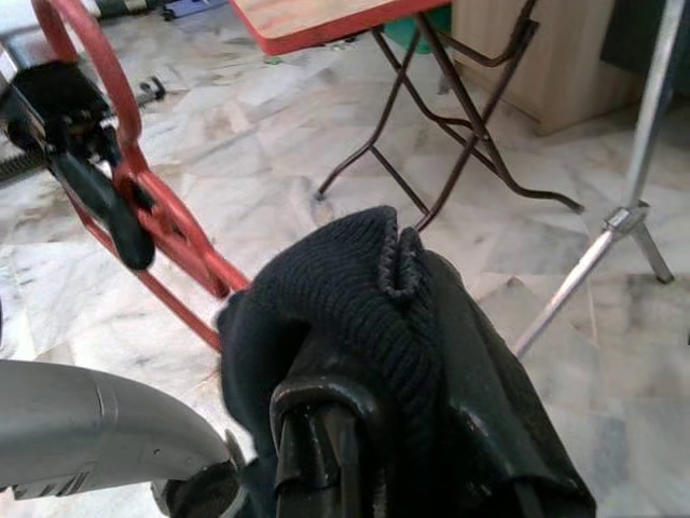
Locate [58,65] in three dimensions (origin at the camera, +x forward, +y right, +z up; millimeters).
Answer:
(246, -165, 106)

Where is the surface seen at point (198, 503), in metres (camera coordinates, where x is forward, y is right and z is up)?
(0.401, -0.138, -0.236)

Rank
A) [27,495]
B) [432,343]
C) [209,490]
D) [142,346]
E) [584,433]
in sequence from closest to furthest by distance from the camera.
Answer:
1. [432,343]
2. [27,495]
3. [209,490]
4. [584,433]
5. [142,346]

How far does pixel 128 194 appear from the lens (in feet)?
0.755

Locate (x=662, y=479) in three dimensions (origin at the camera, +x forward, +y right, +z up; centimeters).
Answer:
(76.1, 55.8, -40.4)

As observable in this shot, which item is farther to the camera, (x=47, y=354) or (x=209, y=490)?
(x=47, y=354)

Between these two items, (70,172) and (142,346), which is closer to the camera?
(70,172)

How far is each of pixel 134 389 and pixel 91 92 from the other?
0.234 m

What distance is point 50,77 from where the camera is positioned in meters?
0.242

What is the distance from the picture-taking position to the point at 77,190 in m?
0.236

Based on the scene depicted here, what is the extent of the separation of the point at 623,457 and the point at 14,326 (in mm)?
1498

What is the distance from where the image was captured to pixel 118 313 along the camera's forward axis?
1.169 meters

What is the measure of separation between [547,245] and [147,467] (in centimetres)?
104.9

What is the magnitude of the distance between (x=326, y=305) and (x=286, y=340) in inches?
0.58

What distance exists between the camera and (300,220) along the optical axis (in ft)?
4.374

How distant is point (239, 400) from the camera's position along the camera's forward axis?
0.285 feet

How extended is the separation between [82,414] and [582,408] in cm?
87.0

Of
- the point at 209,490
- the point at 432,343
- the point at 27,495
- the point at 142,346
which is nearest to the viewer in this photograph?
the point at 432,343

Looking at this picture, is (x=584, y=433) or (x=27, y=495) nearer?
(x=27, y=495)

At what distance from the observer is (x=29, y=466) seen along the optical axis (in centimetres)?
29.0

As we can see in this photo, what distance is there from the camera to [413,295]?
0.066 metres

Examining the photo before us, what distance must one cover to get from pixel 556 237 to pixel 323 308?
1.210 metres

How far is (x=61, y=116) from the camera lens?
0.237 metres
